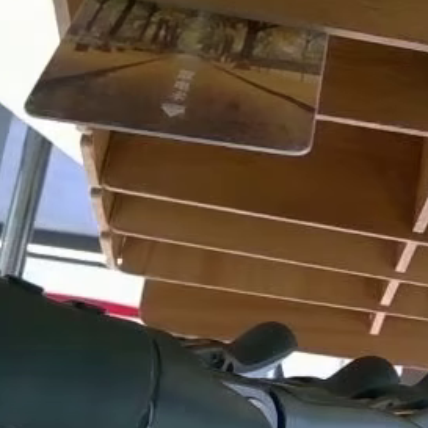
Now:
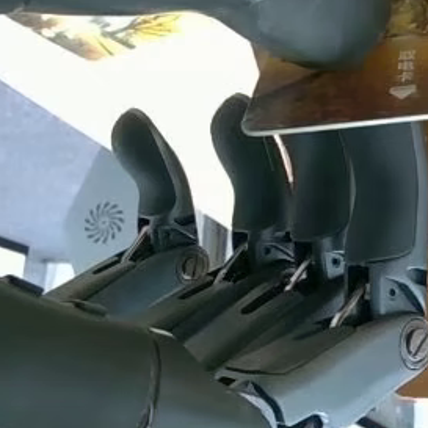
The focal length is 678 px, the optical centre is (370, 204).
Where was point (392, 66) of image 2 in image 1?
[170, 83]
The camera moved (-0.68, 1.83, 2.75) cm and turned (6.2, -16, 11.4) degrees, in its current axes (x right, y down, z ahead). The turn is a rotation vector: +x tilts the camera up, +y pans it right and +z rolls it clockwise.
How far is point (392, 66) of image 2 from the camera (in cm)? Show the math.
Match in image 1: (170, 83)
Lens distortion: small
Without the rotation = (170, 83) rotated by (-6.2, 16, -11.4) degrees = (353, 182)
Parallax in y = 182 - 66 = 116 px
Pixels from centre = 182 - 204 = -22 px
Depth = (focal length * move down - pixels from centre * move ahead) / parallax = (678 * 1.83 - (-22) * 2.75) / 116 = (1240.74 - (-60.5)) / 116 = 1301.24 / 116 = 11.2 cm
